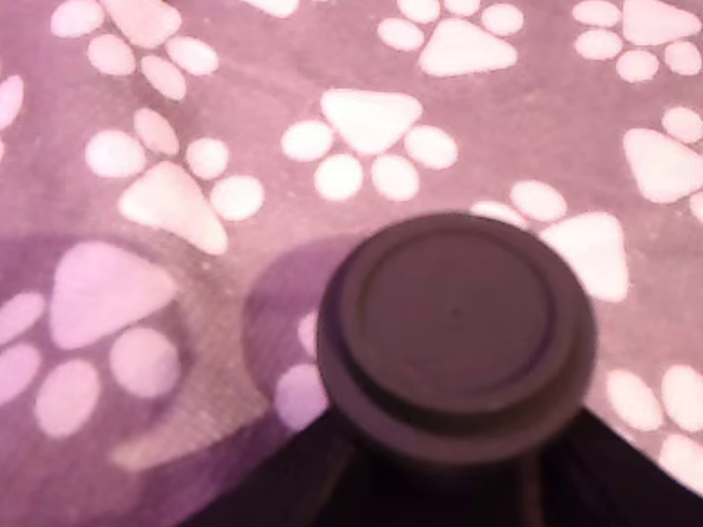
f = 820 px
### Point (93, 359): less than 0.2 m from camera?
Yes.

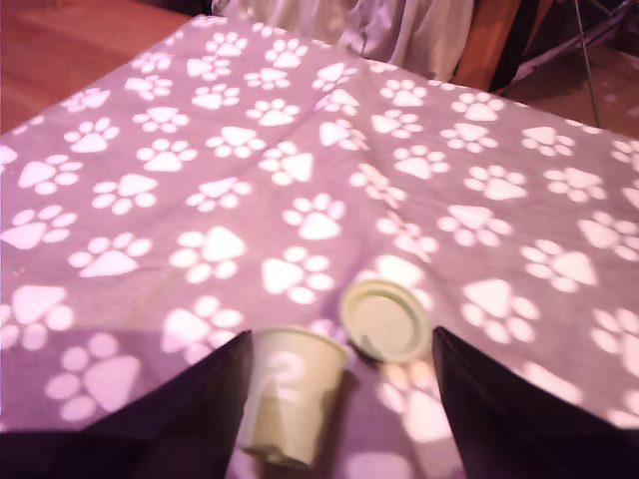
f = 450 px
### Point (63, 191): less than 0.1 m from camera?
No.

